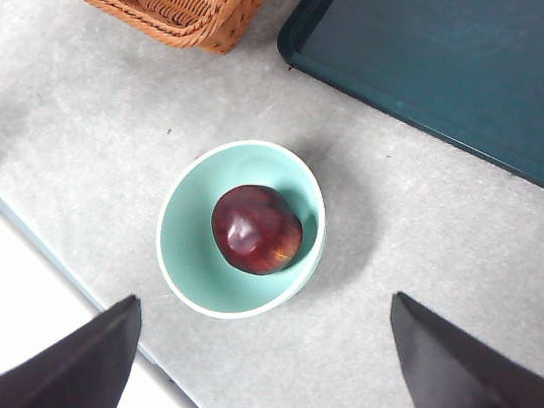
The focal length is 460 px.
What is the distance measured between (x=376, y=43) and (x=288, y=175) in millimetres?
134

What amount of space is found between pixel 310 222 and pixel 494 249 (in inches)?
4.69

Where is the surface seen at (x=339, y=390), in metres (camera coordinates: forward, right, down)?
(0.301, 0.044, 0.121)

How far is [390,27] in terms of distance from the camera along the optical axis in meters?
0.363

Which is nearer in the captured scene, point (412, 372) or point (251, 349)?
point (412, 372)

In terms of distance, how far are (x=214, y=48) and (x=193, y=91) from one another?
0.044 m

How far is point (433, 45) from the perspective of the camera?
0.345 m

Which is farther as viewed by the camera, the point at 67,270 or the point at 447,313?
the point at 67,270

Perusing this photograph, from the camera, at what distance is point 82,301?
15.61 inches

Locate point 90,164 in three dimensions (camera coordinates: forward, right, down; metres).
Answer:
(0.438, -0.174, -0.038)

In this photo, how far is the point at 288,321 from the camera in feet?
1.071

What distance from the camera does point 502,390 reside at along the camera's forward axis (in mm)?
76

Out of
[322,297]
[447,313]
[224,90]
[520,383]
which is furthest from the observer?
[224,90]

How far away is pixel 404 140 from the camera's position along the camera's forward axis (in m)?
0.335

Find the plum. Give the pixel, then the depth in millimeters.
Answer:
[256,228], 285 millimeters

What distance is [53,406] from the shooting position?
0.266 ft

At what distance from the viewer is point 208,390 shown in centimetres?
33.2

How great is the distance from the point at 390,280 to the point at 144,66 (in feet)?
1.027
